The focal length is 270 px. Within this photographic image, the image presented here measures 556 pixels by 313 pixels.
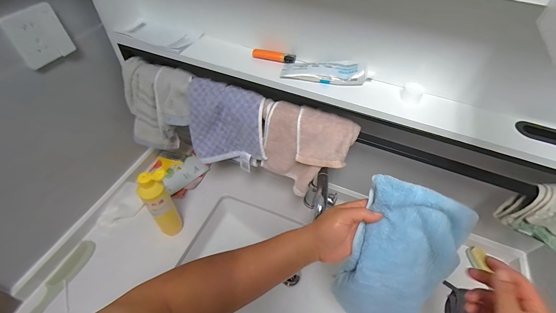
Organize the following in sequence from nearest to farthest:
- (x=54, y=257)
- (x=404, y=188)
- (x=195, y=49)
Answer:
(x=404, y=188)
(x=195, y=49)
(x=54, y=257)

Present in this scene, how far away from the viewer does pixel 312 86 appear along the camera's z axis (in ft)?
1.608

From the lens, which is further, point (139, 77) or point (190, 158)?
point (190, 158)

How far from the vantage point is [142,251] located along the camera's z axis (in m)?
0.694

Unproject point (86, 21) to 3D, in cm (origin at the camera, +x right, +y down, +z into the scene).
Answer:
(-36.2, -25.5, 51.2)

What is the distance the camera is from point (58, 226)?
25.09 inches

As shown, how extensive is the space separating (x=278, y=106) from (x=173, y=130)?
0.969ft

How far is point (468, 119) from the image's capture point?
437mm

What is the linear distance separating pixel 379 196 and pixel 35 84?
0.614m

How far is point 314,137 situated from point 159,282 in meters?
0.343

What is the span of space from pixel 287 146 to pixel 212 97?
0.189 m

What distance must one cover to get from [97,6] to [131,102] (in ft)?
0.695

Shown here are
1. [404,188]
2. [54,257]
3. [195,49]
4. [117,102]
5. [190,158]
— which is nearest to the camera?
[404,188]

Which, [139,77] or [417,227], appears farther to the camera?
[139,77]

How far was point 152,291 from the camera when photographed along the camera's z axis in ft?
1.061

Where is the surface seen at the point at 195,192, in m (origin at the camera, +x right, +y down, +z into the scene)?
(-0.251, 0.110, 0.822)

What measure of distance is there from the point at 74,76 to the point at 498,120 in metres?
0.799

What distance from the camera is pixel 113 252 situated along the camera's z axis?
67.5cm

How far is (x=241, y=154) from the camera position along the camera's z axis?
0.623 m

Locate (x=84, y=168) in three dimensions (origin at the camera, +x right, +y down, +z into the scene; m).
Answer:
(-0.481, 0.030, 0.671)

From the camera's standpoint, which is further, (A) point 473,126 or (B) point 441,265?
(A) point 473,126

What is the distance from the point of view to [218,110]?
0.574 metres

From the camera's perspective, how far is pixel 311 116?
515mm
